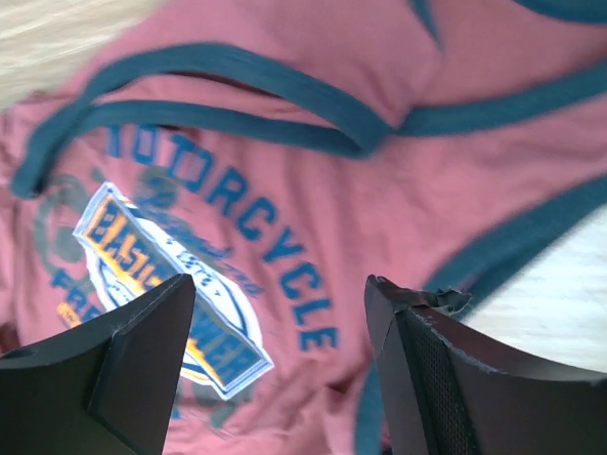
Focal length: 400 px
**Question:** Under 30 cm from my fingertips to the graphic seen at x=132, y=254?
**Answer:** Yes

